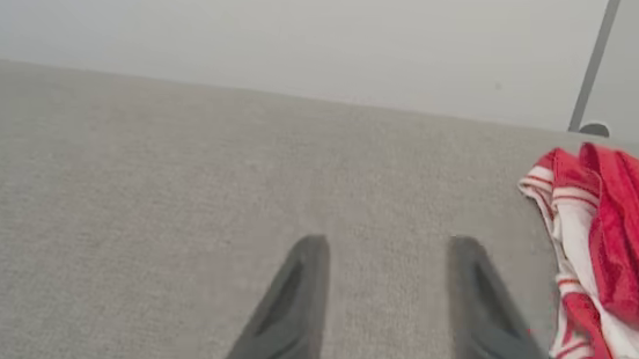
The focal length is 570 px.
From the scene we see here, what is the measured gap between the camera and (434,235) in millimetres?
338

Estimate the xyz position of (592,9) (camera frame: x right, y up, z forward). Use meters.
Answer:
(0.310, 0.194, 0.626)

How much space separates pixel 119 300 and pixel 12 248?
7.3 centimetres

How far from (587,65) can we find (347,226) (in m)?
0.47

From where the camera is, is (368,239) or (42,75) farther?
(42,75)

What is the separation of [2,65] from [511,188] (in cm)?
45.2

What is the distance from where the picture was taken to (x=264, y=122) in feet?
1.48

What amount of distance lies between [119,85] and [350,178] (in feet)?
0.79

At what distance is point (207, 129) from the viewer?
432mm

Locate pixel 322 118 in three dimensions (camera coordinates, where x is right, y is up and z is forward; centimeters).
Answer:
(0.3, 5.0, 46.9)

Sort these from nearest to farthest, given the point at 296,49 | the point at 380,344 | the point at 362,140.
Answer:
the point at 380,344 < the point at 362,140 < the point at 296,49

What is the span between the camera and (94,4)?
725mm

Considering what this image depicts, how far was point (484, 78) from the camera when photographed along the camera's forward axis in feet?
2.26

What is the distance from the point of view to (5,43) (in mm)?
774

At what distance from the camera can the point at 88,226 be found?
1.086ft

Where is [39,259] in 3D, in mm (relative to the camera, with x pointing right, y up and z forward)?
(-143, -42, 310)

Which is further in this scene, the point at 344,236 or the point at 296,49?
the point at 296,49

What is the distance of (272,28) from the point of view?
70.1cm

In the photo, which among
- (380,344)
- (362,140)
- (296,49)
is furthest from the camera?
(296,49)

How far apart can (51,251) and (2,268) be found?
0.02 metres

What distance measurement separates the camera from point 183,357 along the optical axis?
0.26 meters

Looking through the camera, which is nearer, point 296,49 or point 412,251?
point 412,251

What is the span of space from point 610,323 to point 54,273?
0.28 m
